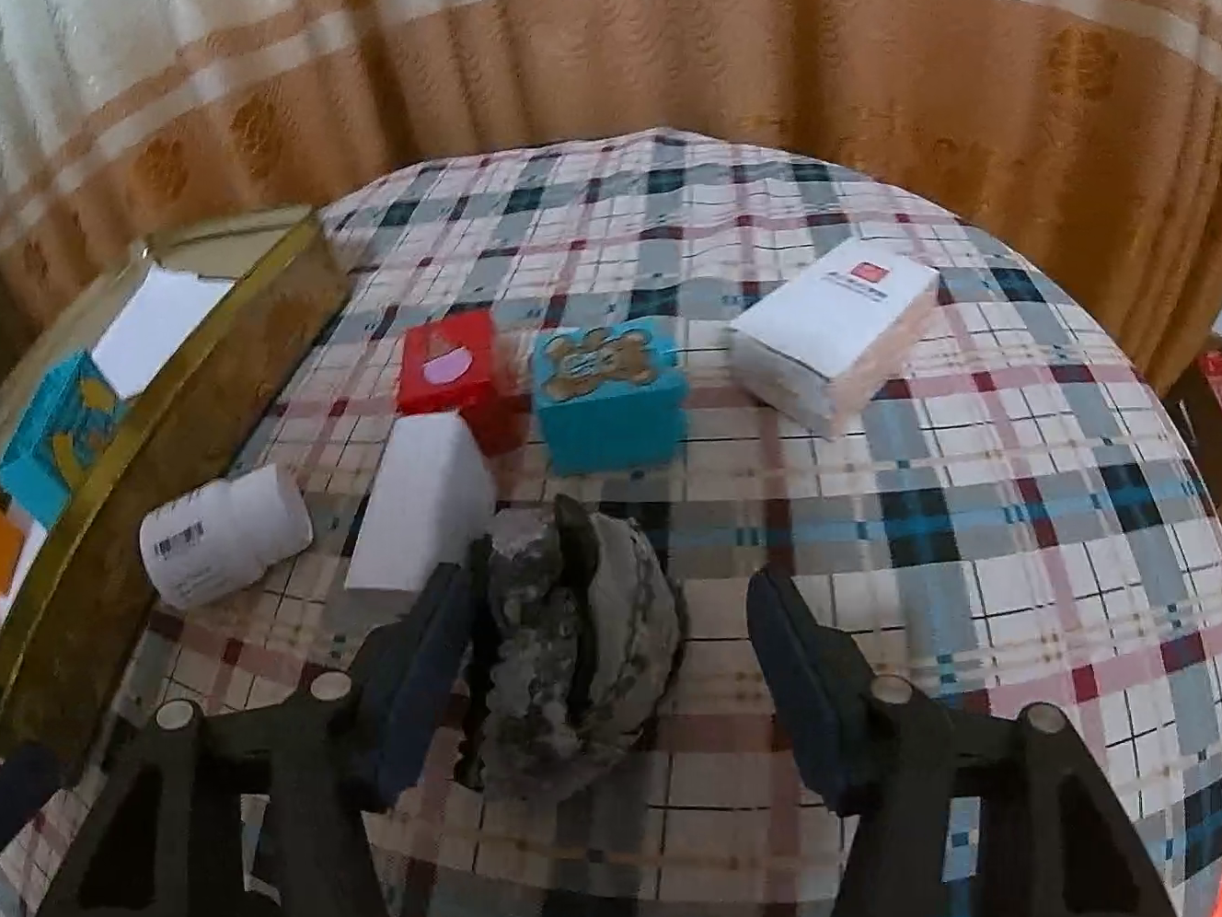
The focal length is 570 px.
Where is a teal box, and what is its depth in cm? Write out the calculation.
Pixel: (605, 399)
Endpoints: (532, 407), (688, 388)
Span in the image = √((688 - 532)² + (407 - 388)²) = 157 px
Actual span ≈ 4.3 cm
Distance = focal length × actual span / span in the image = 570 × 4.3 / 157 = 15.6 cm
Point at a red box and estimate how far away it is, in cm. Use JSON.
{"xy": [458, 379], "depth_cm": 16.5}
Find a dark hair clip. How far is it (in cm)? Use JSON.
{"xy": [578, 651], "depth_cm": 10.1}
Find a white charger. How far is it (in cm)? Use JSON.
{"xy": [421, 499], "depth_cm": 12.7}
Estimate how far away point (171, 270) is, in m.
0.29
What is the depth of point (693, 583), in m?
0.14
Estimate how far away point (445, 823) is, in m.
0.11
